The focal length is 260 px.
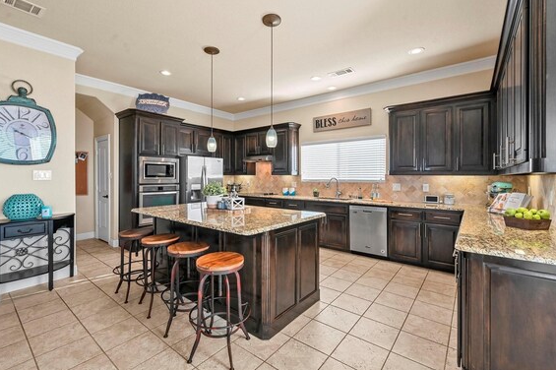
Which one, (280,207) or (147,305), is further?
(280,207)

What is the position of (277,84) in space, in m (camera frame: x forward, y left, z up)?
(4.88, 0.02, 1.91)

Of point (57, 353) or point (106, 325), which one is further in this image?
point (106, 325)

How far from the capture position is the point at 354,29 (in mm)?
2996

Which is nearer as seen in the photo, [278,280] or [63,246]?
[278,280]

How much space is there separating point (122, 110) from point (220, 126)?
2479 mm

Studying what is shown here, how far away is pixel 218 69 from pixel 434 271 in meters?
4.51

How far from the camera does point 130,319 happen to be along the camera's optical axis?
8.44 ft

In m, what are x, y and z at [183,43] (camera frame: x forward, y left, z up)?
(3.35, 1.23, 1.84)

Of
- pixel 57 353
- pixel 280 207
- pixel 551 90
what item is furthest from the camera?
pixel 280 207

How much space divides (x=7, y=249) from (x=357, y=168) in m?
5.31

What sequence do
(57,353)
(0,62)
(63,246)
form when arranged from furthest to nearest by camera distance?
(63,246) → (0,62) → (57,353)

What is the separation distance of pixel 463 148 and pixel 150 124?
5.28 metres

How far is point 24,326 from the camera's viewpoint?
2.46 m

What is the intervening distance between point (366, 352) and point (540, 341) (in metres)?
1.08

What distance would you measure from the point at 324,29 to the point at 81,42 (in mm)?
3086

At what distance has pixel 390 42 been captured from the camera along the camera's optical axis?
3313 mm

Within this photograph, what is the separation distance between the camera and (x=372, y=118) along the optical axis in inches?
194

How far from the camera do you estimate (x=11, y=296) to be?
3.04 meters

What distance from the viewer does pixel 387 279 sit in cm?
354

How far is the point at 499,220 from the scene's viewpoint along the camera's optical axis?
8.70 ft

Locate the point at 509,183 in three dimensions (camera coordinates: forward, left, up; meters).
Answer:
(3.63, -3.21, 0.03)

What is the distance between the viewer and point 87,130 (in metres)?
5.61
